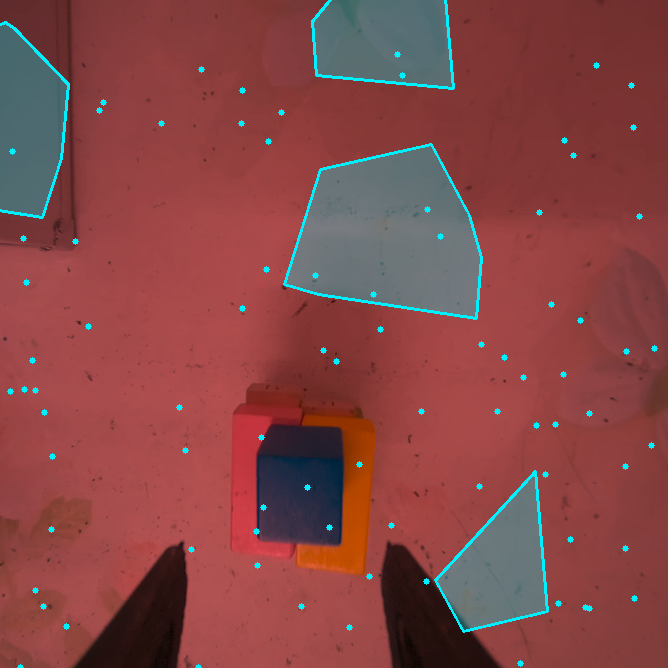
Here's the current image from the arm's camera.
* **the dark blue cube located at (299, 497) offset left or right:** Right: 0.006 meters.
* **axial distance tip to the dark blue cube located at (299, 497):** 0.029 meters.
